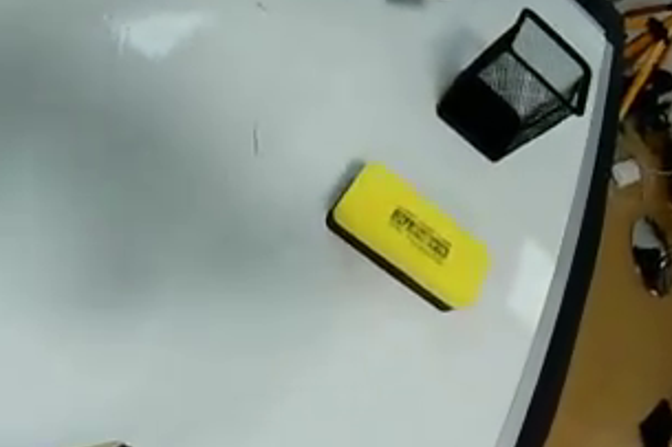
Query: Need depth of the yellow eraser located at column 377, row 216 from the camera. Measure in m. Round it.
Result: I'd say 0.29 meters.
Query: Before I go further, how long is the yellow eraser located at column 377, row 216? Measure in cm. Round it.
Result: 11 centimeters.
